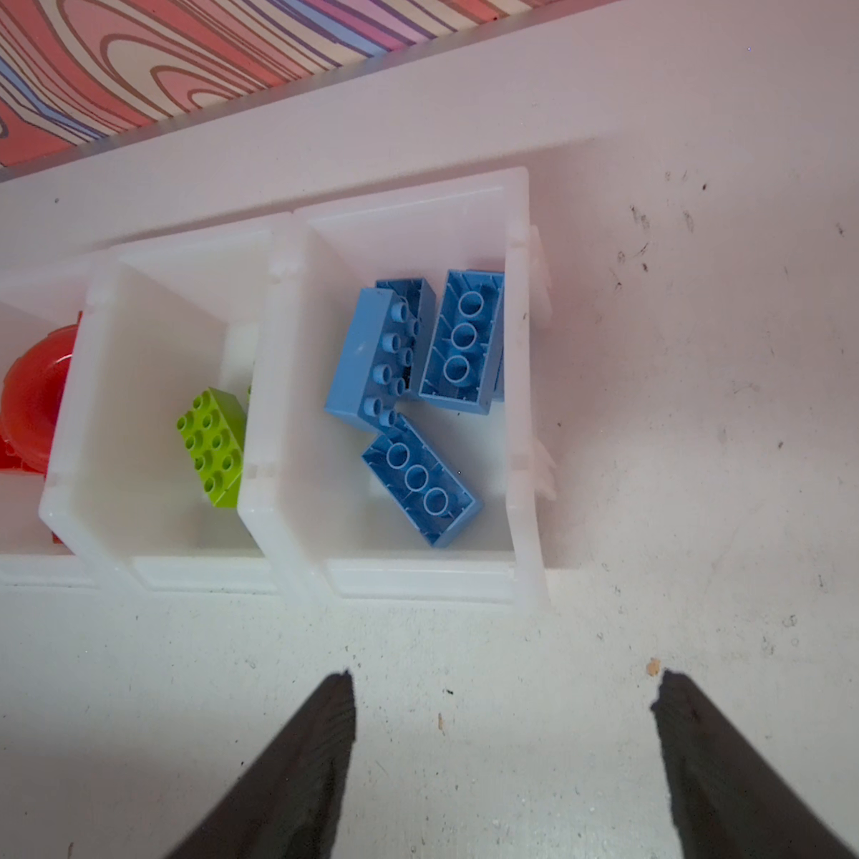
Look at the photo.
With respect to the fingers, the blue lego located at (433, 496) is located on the left.
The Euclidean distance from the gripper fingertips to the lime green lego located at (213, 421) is twenty-five centimetres.
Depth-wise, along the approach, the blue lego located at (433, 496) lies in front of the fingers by fifteen centimetres.
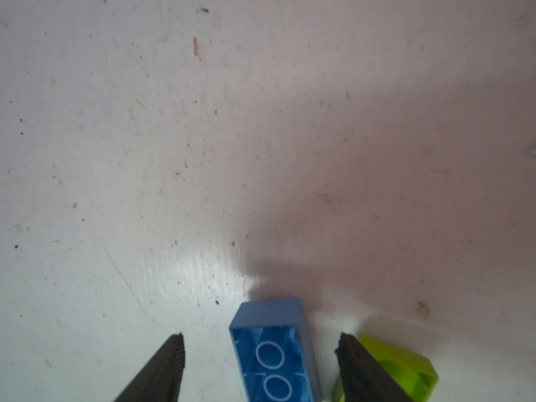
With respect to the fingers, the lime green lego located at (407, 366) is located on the right.
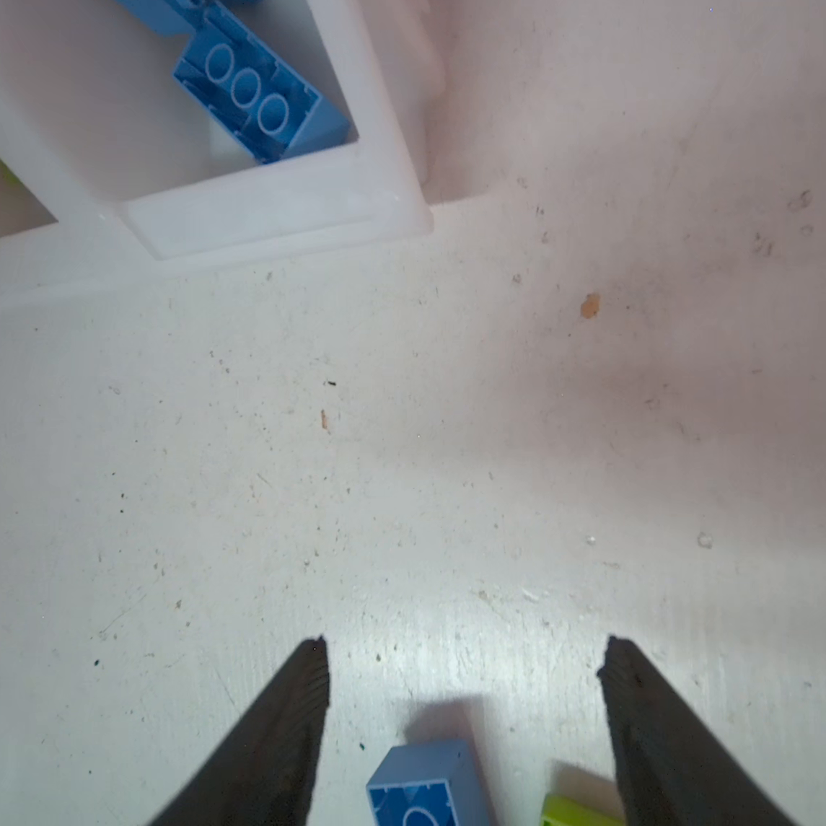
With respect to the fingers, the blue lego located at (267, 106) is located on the left.
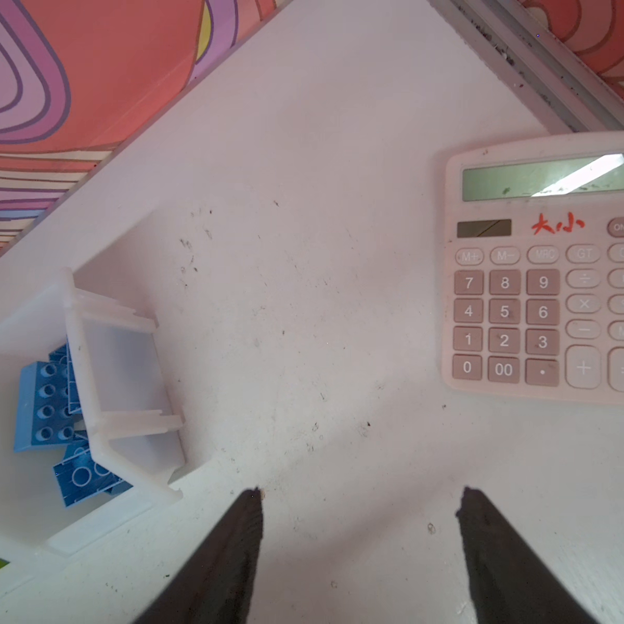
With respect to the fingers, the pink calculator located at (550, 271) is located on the right.
